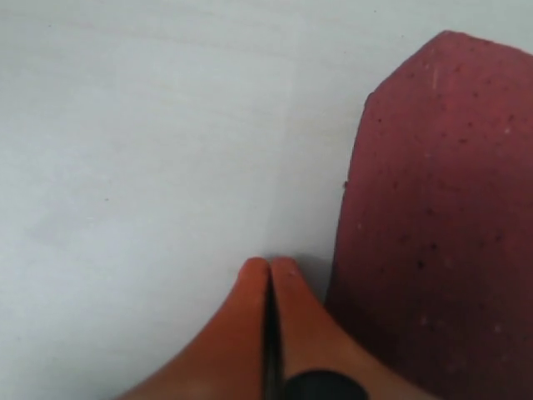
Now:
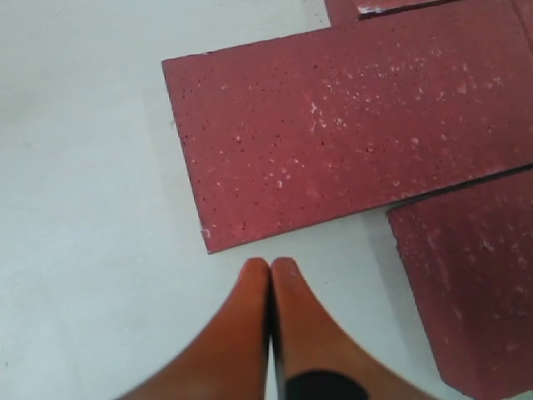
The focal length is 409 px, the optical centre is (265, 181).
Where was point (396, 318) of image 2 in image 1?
out of view
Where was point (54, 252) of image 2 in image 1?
out of view
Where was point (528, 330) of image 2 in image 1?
out of view
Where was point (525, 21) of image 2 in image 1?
out of view
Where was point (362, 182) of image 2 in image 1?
out of view
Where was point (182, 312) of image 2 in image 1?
out of view
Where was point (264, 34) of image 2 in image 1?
out of view
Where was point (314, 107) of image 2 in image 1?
out of view
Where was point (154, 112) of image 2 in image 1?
out of view
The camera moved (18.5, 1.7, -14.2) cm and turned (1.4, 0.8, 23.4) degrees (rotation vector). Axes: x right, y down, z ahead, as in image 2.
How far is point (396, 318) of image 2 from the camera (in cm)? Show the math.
In image 1: out of view, so can't triangulate
Depth ≈ 27.9 cm
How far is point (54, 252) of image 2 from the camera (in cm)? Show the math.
In image 1: out of view, so can't triangulate
Depth ≈ 26.6 cm
